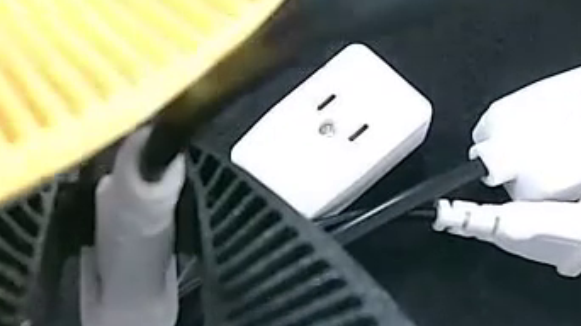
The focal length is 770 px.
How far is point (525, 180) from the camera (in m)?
0.196
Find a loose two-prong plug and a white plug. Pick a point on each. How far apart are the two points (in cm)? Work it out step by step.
Loose two-prong plug: at (549, 230), depth: about 18.9 cm
White plug: at (129, 247), depth: about 10.9 cm
Offset across the image: about 9.8 cm
Depth offset = 18.9 - 10.9 = 8.0 cm
Straight-line distance = sqrt(offset across the image^2 + depth offset^2) = sqrt(9.8^2 + 8.0^2) = 12.7 cm
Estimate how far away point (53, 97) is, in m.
0.075
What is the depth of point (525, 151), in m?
0.198
